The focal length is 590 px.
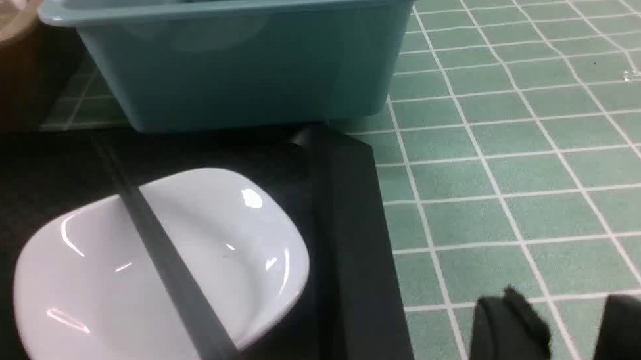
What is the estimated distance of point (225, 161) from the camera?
1.260 ft

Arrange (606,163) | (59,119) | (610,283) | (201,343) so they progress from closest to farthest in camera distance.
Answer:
(201,343) → (610,283) → (606,163) → (59,119)

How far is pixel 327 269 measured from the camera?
292 mm

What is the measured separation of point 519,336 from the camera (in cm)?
9.4

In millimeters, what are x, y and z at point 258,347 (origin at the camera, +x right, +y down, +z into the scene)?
(-28, 77, 273)

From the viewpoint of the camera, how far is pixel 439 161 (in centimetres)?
38.5

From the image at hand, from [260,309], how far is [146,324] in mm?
58

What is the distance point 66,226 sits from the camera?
1.003 feet

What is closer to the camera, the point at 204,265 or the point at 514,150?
the point at 204,265

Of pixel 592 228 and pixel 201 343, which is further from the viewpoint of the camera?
pixel 592 228

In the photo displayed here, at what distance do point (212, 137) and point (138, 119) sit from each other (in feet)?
0.157

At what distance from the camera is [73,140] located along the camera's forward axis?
1.322 ft

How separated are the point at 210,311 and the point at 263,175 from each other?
0.121m

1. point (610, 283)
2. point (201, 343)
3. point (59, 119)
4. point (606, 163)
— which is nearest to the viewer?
point (201, 343)

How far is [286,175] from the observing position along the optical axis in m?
0.370

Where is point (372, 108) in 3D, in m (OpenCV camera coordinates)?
(0.035, -0.049, 0.401)

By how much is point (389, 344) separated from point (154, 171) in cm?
20.1

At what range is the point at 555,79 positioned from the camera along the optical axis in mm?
460

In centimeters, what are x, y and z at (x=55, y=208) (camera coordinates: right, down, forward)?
(-15.6, 1.7, 35.6)

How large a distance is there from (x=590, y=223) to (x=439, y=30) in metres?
0.264

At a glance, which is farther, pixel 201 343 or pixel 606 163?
pixel 606 163

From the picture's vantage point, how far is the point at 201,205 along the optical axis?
31.7 cm

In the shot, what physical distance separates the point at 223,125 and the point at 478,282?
19.3cm
